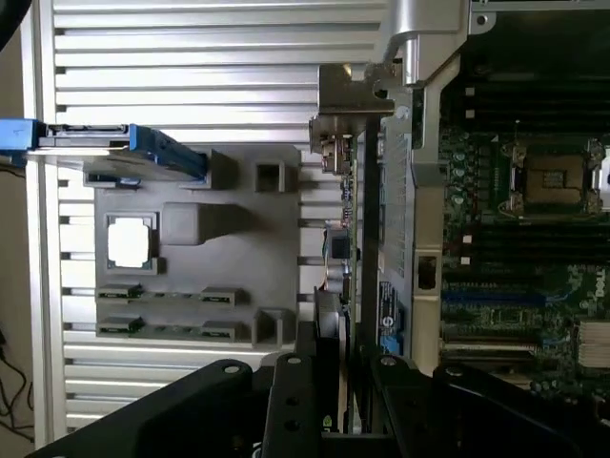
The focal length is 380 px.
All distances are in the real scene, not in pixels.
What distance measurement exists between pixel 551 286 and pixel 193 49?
0.435 meters

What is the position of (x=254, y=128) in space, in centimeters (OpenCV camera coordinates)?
(-5.3, -11.0, 39.3)

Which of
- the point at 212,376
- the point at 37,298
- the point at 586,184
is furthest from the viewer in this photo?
the point at 37,298

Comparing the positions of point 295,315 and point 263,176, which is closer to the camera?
point 263,176

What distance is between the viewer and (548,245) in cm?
35.8

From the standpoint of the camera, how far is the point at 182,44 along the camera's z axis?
39.2cm

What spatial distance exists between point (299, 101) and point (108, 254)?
0.254 metres

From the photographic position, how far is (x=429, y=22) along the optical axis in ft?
0.688

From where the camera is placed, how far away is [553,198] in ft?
1.163

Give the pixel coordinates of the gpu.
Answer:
(342, 249)

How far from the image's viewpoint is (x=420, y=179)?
0.723ft

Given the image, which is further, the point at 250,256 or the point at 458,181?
the point at 250,256

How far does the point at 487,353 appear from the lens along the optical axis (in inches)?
14.51

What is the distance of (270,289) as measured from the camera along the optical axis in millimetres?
394

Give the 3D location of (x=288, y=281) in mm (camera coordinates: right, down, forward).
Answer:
(-17, 50, 393)

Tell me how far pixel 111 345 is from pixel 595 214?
51.6cm

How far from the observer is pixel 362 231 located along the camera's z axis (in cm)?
37.7

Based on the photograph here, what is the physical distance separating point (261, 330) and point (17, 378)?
5.117 feet
